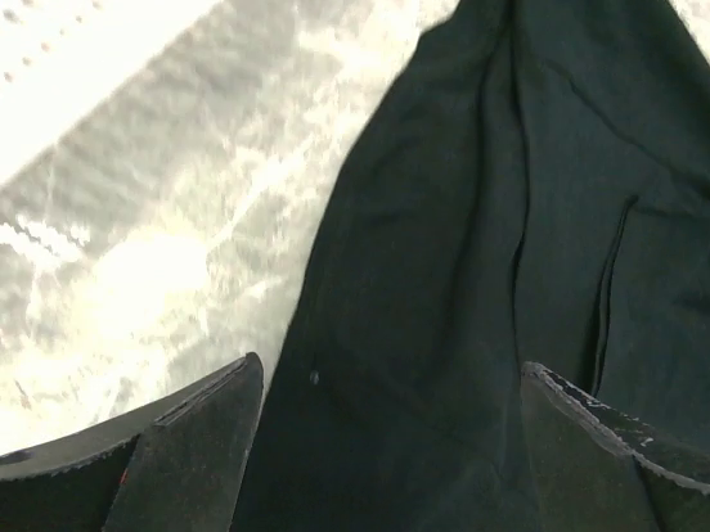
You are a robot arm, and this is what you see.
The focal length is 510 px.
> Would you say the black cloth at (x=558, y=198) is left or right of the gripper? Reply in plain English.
Right, judging by the image.
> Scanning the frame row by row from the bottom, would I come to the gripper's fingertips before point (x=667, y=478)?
No.
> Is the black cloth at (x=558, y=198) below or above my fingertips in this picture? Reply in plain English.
The black cloth at (x=558, y=198) appears above the fingertips in the picture.
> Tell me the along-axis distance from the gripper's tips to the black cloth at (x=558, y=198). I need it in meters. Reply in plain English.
0.178 m along the approach axis.
